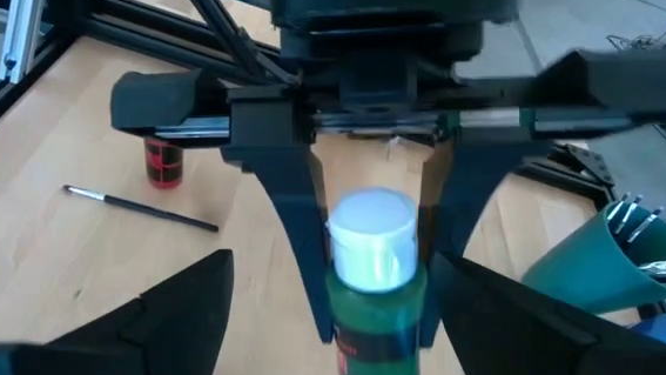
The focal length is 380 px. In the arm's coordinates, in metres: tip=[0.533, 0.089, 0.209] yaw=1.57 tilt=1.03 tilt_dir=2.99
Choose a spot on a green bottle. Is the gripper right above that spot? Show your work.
Green bottle: at (375, 305)
Spot straight below the gripper: (332, 275)
Offset right in the picture ≈ 0.014 m
Offset up in the picture ≈ -0.007 m
Picture right, in the arm's axes = (cos(yaw), sin(yaw)) = (cos(1.57), sin(1.57)) = (0.001, 1.000)
Picture up, in the arm's axes = (-sin(yaw), cos(yaw)) = (-1.000, 0.001)
Move = offset right × picture right + offset up × picture up = 0.014 × (0.001, 1.000) + (-0.007) × (-1.000, 0.001) = (0.007, 0.014) m
New position = tip + move = (0.533, 0.089) + (0.007, 0.014) = (0.540, 0.103) m
Length of the move = √(0.007² + 0.014²) = 0.016 m
Lined up (within 0.02 m)? 0.016 < 0.02, so yes
